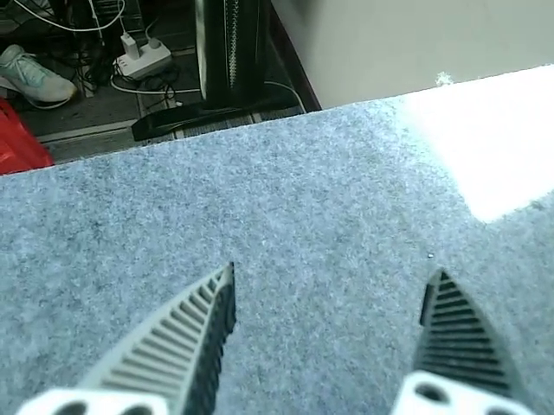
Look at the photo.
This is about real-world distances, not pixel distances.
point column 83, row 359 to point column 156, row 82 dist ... 1166 mm
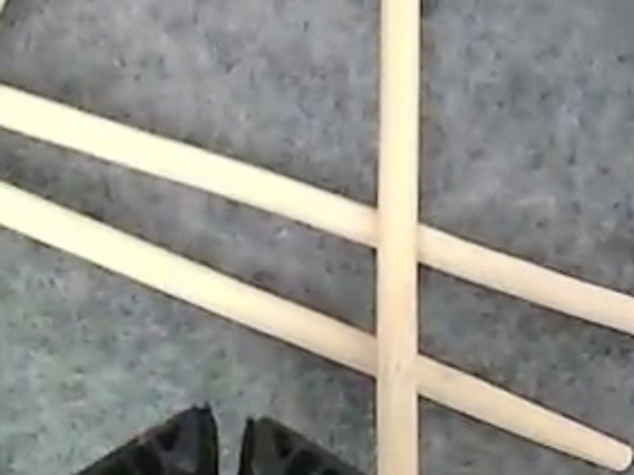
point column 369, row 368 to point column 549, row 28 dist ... 63 mm
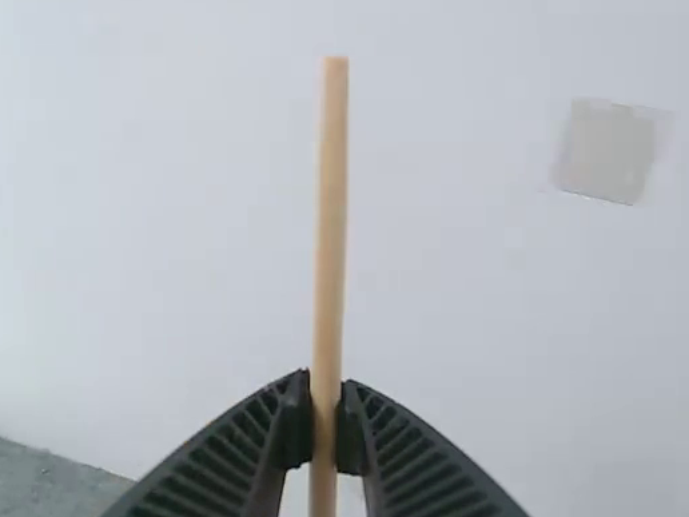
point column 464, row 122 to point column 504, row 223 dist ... 74 mm
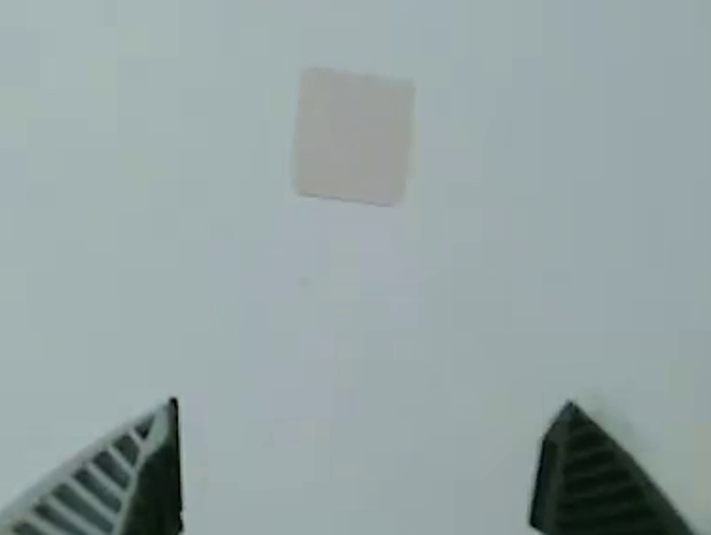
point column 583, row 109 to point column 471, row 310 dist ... 107 mm
